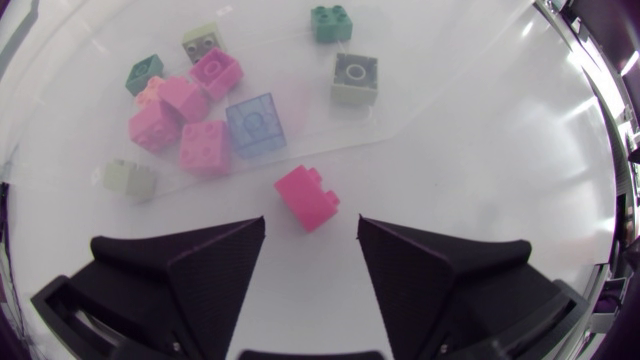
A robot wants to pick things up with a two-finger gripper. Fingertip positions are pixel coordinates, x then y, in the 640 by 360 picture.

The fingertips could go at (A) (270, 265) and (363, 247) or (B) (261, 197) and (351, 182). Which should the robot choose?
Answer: B

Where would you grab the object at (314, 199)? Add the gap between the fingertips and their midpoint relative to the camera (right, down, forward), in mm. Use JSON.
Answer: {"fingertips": [[279, 223], [340, 179]], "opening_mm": 46, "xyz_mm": [0, 23, 135]}

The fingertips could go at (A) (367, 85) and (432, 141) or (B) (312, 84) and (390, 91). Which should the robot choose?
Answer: B

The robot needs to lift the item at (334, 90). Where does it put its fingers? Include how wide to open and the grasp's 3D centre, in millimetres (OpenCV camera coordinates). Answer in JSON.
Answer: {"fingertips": [[316, 84], [386, 94]], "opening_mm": 53, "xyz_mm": [31, -55, 159]}

